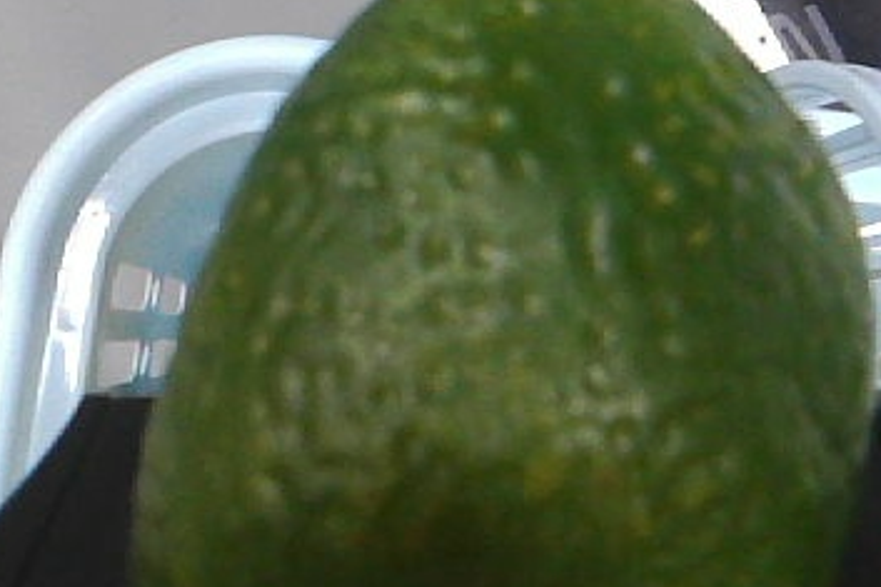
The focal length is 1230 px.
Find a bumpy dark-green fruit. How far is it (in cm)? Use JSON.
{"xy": [510, 368], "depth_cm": 8.0}
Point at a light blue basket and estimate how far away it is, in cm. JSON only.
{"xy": [63, 308], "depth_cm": 25.7}
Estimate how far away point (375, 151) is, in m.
0.088
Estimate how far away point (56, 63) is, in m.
1.076
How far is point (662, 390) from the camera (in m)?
0.082
